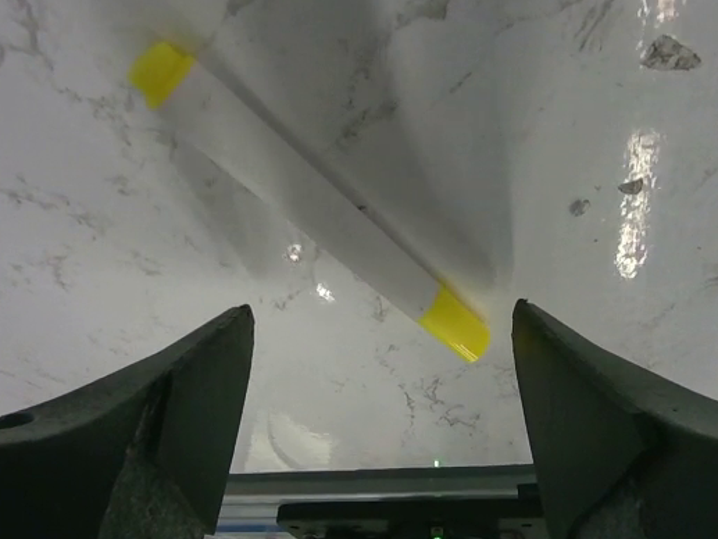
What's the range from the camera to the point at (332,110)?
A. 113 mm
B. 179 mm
A
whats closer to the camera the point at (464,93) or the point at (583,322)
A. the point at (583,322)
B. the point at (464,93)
B
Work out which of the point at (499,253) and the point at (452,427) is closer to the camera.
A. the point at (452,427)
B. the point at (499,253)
B
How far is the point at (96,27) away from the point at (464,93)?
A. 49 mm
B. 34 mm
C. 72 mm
C
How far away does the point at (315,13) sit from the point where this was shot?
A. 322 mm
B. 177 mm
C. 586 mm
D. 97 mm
D
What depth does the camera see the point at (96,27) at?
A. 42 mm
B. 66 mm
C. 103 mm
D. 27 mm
C
